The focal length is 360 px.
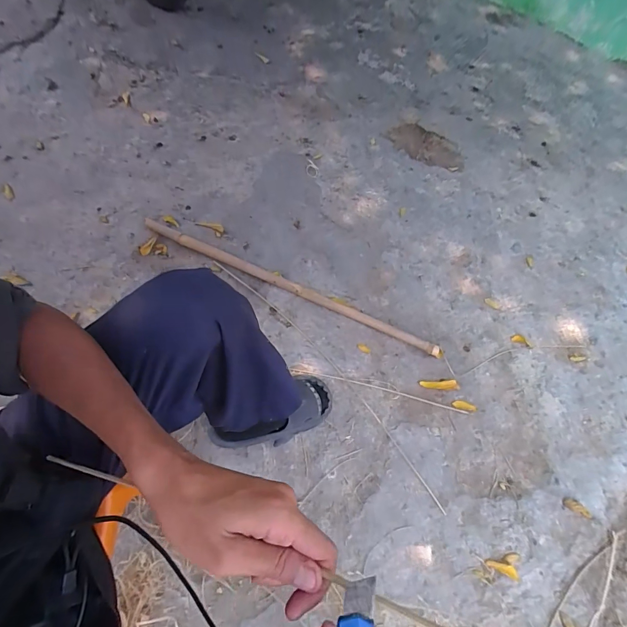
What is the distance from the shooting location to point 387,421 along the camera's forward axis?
0.901 m

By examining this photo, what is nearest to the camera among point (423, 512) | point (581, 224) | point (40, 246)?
point (423, 512)

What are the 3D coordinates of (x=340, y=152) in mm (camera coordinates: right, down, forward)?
(95, -570, 1314)

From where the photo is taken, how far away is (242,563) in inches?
9.09

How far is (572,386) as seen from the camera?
990 mm

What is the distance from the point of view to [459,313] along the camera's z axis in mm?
1063

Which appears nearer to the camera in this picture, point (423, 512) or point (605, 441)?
point (423, 512)

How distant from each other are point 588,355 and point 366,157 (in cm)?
92.8

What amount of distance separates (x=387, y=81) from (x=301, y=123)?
0.427m

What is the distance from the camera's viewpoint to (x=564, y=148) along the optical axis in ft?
4.607

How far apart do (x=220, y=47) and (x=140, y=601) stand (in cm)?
211.5

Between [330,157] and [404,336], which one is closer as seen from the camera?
[404,336]

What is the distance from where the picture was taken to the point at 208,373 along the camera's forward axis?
48.4 cm

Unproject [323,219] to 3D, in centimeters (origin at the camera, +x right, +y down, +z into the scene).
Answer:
(3.1, -30.1, 118.7)

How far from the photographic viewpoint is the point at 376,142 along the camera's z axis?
135.9 cm

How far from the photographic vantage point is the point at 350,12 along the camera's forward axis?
175.3cm

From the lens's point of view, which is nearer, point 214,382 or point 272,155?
point 214,382

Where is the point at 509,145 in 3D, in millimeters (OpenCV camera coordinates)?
(723, -618, 1387)

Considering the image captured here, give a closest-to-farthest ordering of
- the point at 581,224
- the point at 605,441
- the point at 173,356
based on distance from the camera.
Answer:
the point at 173,356
the point at 605,441
the point at 581,224

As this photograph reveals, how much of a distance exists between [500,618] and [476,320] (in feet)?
2.232

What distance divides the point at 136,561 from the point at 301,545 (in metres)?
0.676

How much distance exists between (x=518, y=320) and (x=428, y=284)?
270 millimetres

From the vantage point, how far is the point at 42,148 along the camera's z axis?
4.475ft
